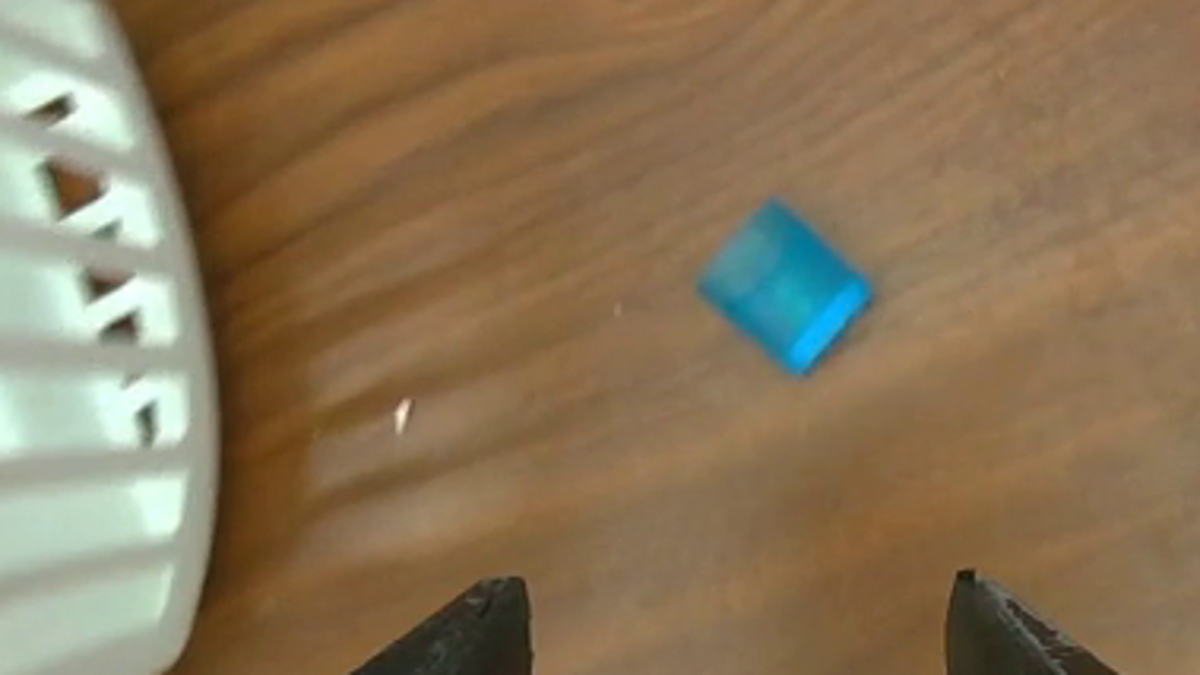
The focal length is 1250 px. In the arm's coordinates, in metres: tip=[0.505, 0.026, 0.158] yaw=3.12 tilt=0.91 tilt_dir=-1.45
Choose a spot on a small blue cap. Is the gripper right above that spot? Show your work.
Small blue cap: pixel (783, 283)
Spot straight below the gripper: (848, 551)
Error right in the picture: about -0.012 m
Error up in the picture: about 0.058 m
Picture right, in the arm's axes = (cos(yaw), sin(yaw)) = (cos(3.12), sin(3.12)) = (-1.000, 0.022)
Picture up, in the arm's axes = (-sin(yaw), cos(yaw)) = (-0.022, -1.000)
Move = error right * picture right + error up * picture up = -0.012 * (-1.000, 0.022) + 0.058 * (-0.022, -1.000) = (0.011, -0.058) m
Target = tip + move = (0.505, 0.026) + (0.011, -0.058) = (0.516, -0.032) m
Distance to move = sqrt(0.011^2 + (-0.058)^2) = 0.059 m
Lined up (within 0.02 m)? 0.059 >= 0.02, so no
